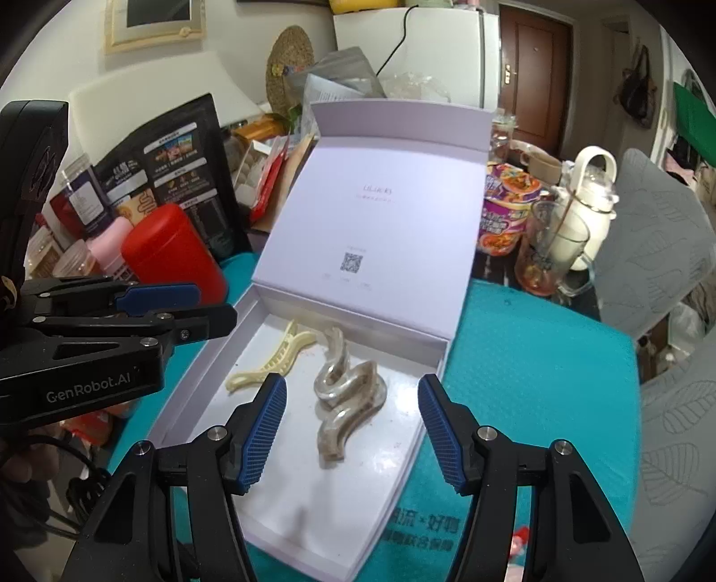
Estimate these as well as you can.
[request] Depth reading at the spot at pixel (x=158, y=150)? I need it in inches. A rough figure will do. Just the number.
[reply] 10
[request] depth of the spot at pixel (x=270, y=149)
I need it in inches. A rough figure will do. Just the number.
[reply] 14
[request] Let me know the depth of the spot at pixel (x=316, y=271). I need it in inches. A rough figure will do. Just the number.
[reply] 11
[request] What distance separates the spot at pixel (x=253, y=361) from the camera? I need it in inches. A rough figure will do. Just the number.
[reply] 12
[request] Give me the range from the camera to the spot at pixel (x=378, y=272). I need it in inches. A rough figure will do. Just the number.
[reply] 10
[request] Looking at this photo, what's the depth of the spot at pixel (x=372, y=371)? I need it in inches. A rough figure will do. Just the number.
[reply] 9
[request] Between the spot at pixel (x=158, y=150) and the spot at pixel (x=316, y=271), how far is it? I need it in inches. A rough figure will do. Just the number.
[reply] 11
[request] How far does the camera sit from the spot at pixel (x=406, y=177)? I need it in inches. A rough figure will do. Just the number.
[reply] 11
